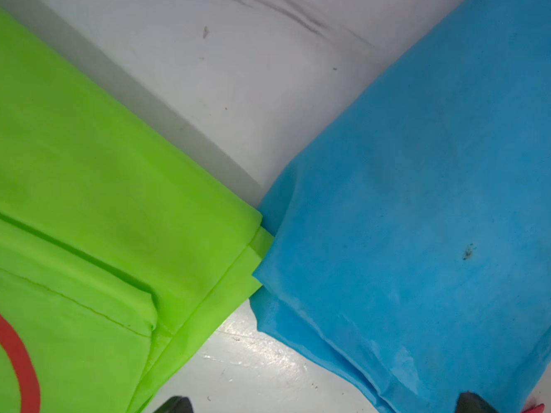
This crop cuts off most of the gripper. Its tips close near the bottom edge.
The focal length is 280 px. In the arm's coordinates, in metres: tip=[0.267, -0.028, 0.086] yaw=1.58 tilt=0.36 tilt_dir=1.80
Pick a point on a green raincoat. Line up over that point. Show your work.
Green raincoat: pixel (32, 171)
Going straight down, the gripper lands at: (272, 308)
Error right in the image ≈ -0.079 m
Error up in the image ≈ 0.069 m
Image right, in the arm's axes = (cos(yaw), sin(yaw)) = (cos(1.58), sin(1.58)) = (-0.009, 1.000)
Image up, in the arm's axes = (-sin(yaw), cos(yaw)) = (-1.000, -0.009)
Move = error right × image right + error up × image up = -0.079 × (-0.009, 1.000) + 0.069 × (-1.000, -0.009) = (-0.068, -0.080) m
Goal = tip + move = (0.267, -0.028) + (-0.068, -0.080) = (0.199, -0.108) m
Distance to move = √((-0.068)² + (-0.080)²) = 0.105 m
Lined up to begin with (within 0.02 m)? 0.105 ≥ 0.02, so no
